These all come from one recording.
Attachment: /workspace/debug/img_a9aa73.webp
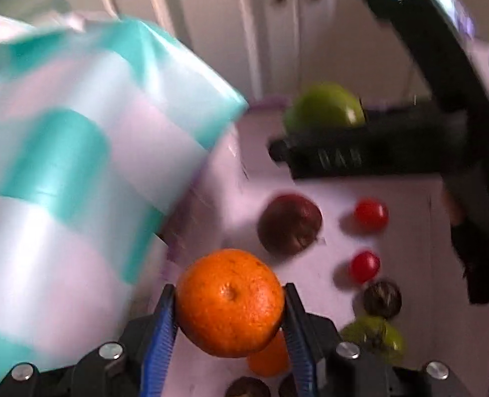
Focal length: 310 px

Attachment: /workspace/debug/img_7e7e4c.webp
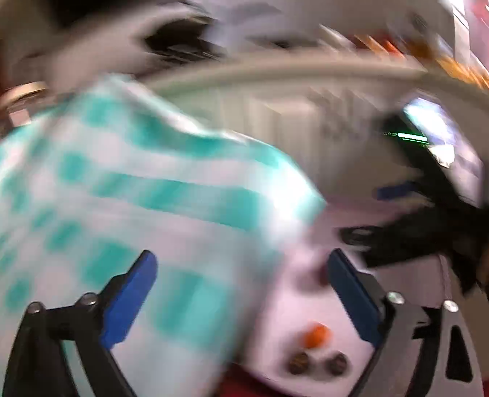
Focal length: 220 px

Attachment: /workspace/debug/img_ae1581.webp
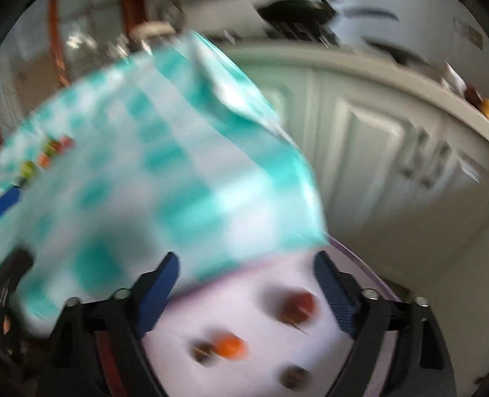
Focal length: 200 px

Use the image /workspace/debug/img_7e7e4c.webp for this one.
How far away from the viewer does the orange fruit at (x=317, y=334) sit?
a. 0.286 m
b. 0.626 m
a
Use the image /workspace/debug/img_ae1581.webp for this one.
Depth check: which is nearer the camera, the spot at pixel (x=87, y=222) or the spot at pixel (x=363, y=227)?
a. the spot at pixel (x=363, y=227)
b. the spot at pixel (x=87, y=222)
b
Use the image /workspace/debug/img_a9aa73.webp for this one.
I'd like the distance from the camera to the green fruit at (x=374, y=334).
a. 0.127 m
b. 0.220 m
b
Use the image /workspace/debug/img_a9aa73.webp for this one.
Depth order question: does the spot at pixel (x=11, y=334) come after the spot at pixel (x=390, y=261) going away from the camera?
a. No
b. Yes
a
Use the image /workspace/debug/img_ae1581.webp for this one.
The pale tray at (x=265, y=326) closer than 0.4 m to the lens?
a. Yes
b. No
a
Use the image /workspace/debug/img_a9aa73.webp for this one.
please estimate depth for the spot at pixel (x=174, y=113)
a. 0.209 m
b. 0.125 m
a
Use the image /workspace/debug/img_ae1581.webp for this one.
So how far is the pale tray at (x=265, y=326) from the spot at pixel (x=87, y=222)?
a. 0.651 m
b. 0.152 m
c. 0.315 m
c
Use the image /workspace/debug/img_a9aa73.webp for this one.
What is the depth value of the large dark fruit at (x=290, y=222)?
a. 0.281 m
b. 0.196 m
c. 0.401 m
a
